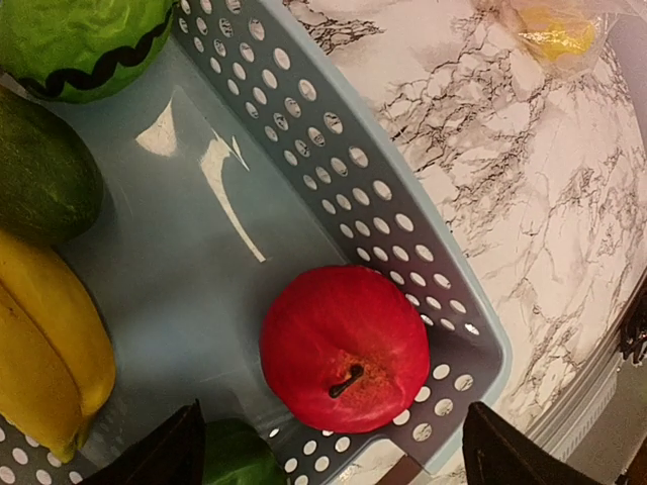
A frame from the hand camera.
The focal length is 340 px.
If someone blew on the banana seen at <51, 406> from the side facing the middle of the photo, which way would it drift in the image, left or right?
left

To set a sponge in the opposite half of the image from the banana seen at <51, 406>, should the robot put it in the right or left half?
right

